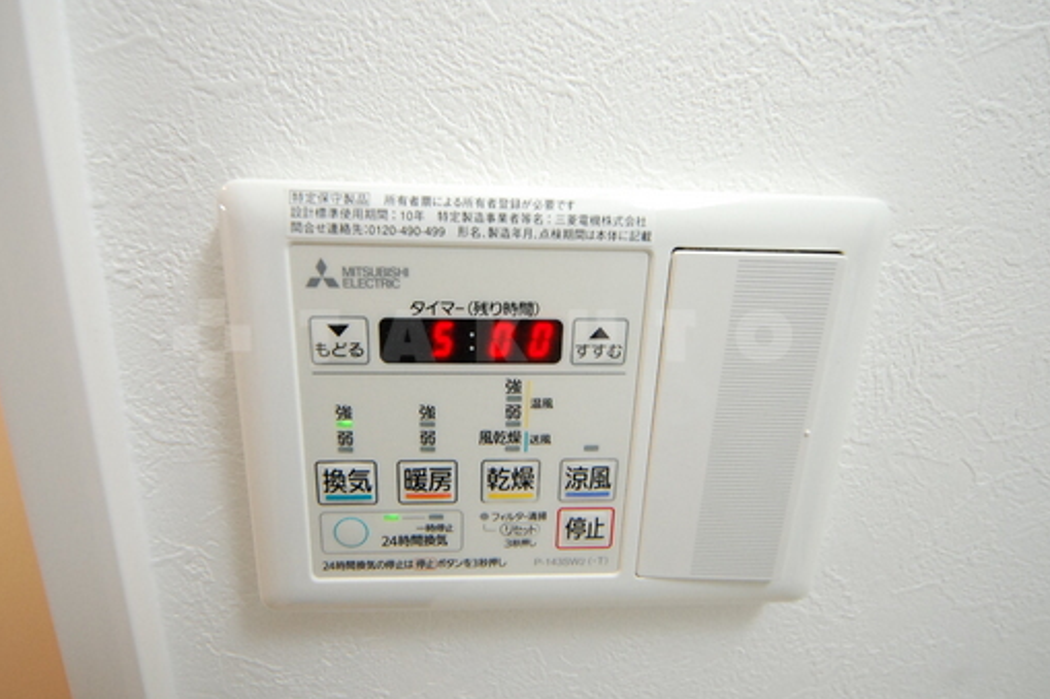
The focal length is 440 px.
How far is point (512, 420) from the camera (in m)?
0.118
